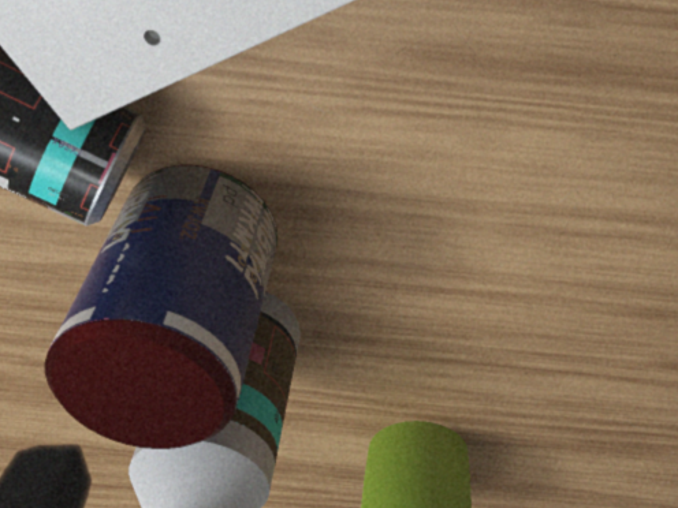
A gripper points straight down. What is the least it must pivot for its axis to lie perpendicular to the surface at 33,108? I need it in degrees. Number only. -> 57
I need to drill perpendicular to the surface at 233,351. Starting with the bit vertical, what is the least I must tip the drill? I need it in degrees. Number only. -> 90
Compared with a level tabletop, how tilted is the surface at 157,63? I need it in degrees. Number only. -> 0
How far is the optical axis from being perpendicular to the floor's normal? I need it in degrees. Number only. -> 50
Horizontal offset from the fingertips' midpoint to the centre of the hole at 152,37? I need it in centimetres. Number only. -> 11
